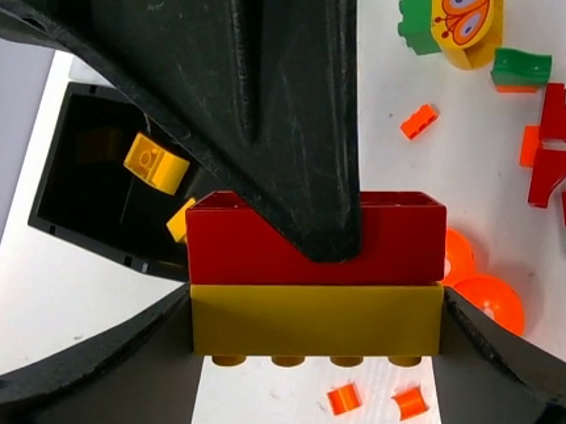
Measured from the black bin at column 87, row 185, is the yellow brick at column 314, row 318 up or down in the camera frame?

down

To put the yellow brick at column 314, row 318 where the black bin at column 87, row 185 is, should it go right or left in the photo?

left

To reach the yellow brick at column 314, row 318, which is stationary, would the black bin at column 87, row 185 move closer to the camera or farther from the camera?

closer

